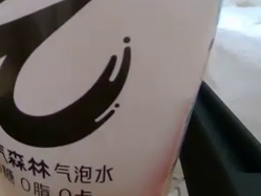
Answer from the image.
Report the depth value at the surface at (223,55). Roughly 18.5 centimeters.
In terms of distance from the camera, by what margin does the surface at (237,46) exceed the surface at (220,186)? By about 8.6 centimeters.
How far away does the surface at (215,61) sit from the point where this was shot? That's 19.1 centimeters.
